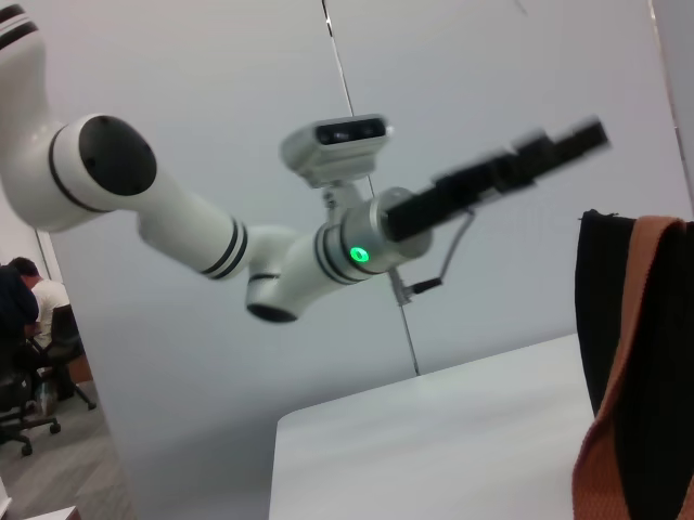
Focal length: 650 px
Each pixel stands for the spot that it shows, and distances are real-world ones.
The segment joining the point at [375, 423] and the point at [144, 431] has a length of 31.4cm.
In the comparison between the point at [550, 482] and the point at [194, 35], the closer to the camera is the point at [550, 482].
The picture puts the point at [375, 423] at a depth of 71.5cm.
In camera coordinates, the point at [331, 450] has a depth of 67.0cm.
The depth of the point at [414, 109] is 82.8cm.
In the real scene, the point at [331, 450] and the point at [414, 109] are separated by 42.6cm, point to point.
